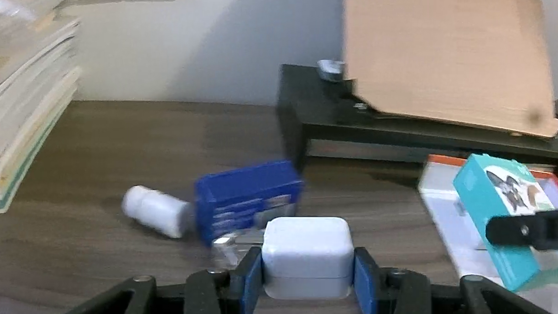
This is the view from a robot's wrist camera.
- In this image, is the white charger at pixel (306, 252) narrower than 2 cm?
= no
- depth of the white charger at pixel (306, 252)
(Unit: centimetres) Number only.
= 13.2
